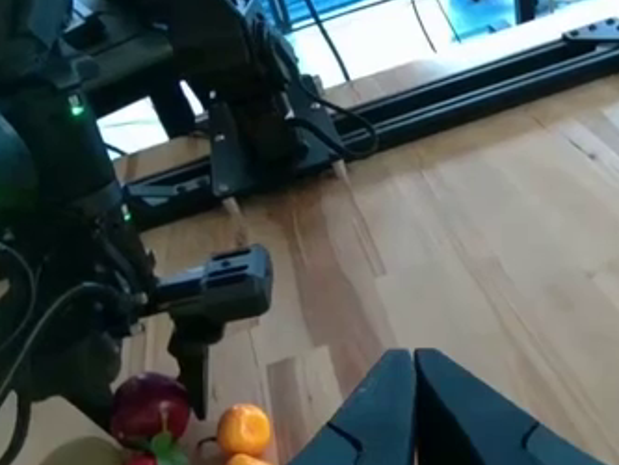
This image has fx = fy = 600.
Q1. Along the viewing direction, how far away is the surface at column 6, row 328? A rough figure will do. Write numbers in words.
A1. two hundred eighty-six millimetres

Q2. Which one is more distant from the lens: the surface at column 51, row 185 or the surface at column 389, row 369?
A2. the surface at column 51, row 185

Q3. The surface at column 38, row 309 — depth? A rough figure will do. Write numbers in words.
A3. two hundred eighty-three millimetres

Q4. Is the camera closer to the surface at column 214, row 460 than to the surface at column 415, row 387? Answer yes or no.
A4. no

